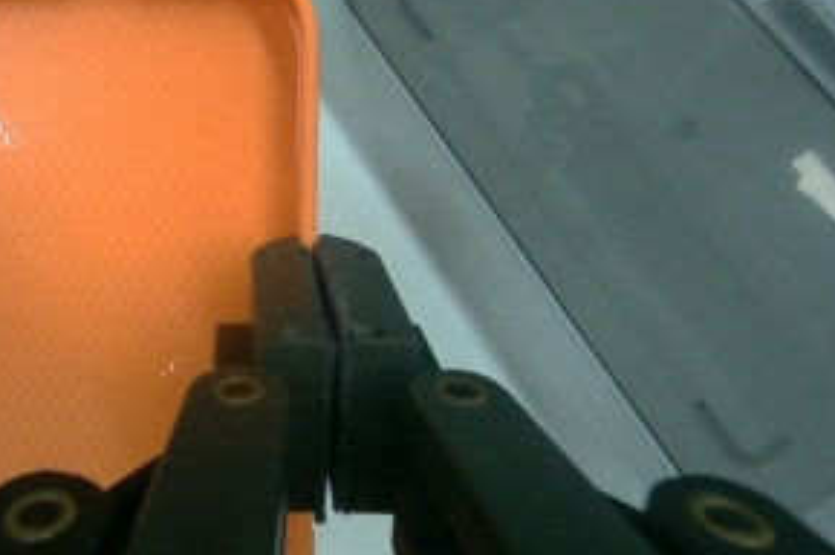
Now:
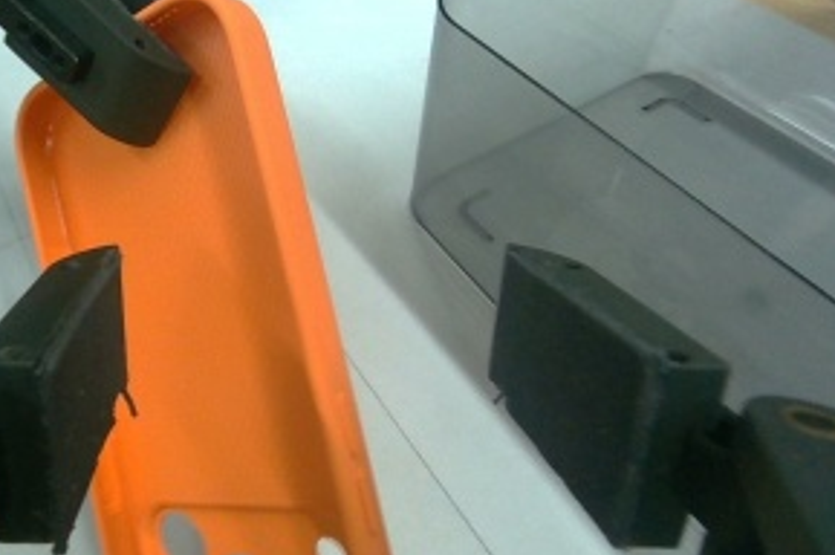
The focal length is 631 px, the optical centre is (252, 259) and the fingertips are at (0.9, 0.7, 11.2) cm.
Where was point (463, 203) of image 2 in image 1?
out of view
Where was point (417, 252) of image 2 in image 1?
[345, 45]
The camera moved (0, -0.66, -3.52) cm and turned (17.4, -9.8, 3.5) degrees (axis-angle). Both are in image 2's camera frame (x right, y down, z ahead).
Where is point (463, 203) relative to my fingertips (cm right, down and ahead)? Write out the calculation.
Match in image 1: out of view, so can't triangulate
Depth by eye ≈ 22.7 cm
Right of the camera = (x − centre x) × depth / focal length = (463 − 252) × 22.7 / 631 = 7.6 cm
Down from the camera = (y − centre y) × depth / focal length = (203 − 259) × 22.7 / 631 = -2.0 cm
From the fingertips = (right, down, depth) − fingertips = (7.6, -2.0, 22.7) − (0.9, 0.7, 11.2) = (6.7, -2.7, 11.5) cm
Between the fingers? no
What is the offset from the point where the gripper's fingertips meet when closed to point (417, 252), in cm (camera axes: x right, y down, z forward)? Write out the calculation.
Match in image 1: (345, 45)
Lens distortion: small
With the camera's turn undone = (345, 45) rotated by (-17.4, 9.8, -3.5) degrees = (444, 232)
Disparity in x = 444 − 417 = 27 px
Pixels from centre = 444 − 252 = 192 px
Depth = (focal length × move right − pixels from centre × move ahead) / disparity = (631 × 0 − 192 × (-3.52)) / 27 = (0 − (-675.84)) / 27 = 675.84 / 27 = 25.0 cm
Right of the camera = (x − centre x) × depth / focal length = (417 − 252) × 25.0 / 631 = 6.5 cm
Down from the camera = (y − centre y) × depth / focal length = (252 − 259) × 25.0 / 631 = -0.3 cm
From the fingertips = (right, down, depth) − fingertips = (6.5, -0.3, 25.0) − (0.9, 0.7, 11.2) = (5.6, -1.0, 13.8) cm
Between the fingers? no
